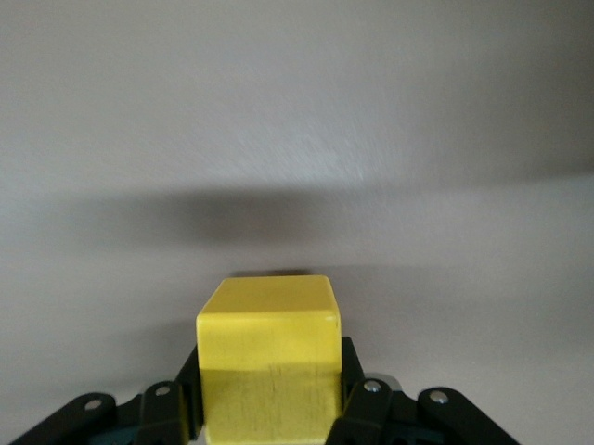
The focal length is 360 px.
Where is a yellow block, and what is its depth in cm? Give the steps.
Position in the image: (269, 329)
Edge pixels: (199, 362), (340, 358)
Size in the image = √((340 − 199)² + (362 − 358)²) = 141 px
Actual size ≈ 4.7 cm
Distance = focal length × actual size / size in the image = 360 × 4.7 / 141 = 12.0 cm
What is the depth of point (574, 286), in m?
0.19
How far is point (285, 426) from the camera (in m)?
0.12
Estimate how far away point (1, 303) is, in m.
0.18
